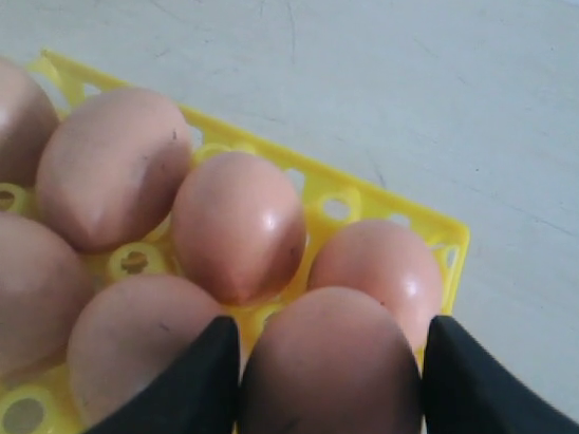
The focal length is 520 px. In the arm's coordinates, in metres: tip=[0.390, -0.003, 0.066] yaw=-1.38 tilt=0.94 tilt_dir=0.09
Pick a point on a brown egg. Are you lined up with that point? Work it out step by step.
Brown egg: pixel (331, 396)
Spot straight below the gripper: (334, 352)
Error right in the image ≈ -0.003 m
Error up in the image ≈ -0.014 m
Image right, in the arm's axes = (cos(yaw), sin(yaw)) = (cos(-1.38), sin(-1.38)) = (0.190, -0.982)
Image up, in the arm's axes = (-sin(yaw), cos(yaw)) = (0.982, 0.190)
Move = error right × image right + error up × image up = -0.003 × (0.190, -0.982) + (-0.014) × (0.982, 0.190) = (-0.014, 0.000) m
New position = tip + move = (0.390, -0.003) + (-0.014, 0.000) = (0.376, -0.003) m
Distance to move = √((-0.014)² + 0.000²) = 0.014 m
Lined up (within 0.02 m)? 0.014 < 0.02, so yes
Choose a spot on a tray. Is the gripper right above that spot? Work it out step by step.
Tray: pixel (449, 237)
Spot straight below the gripper: (334, 352)
Error right in the image ≈ 0.056 m
Error up in the image ≈ 0.071 m
Image right, in the arm's axes = (cos(yaw), sin(yaw)) = (cos(-1.38), sin(-1.38)) = (0.190, -0.982)
Image up, in the arm's axes = (-sin(yaw), cos(yaw)) = (0.982, 0.190)
Move = error right × image right + error up × image up = 0.056 × (0.190, -0.982) + 0.071 × (0.982, 0.190) = (0.080, -0.042) m
New position = tip + move = (0.390, -0.003) + (0.080, -0.042) = (0.470, -0.045) m
Distance to move = √(0.080² + (-0.042)²) = 0.090 m
Lined up (within 0.02 m)? 0.090 ≥ 0.02, so no
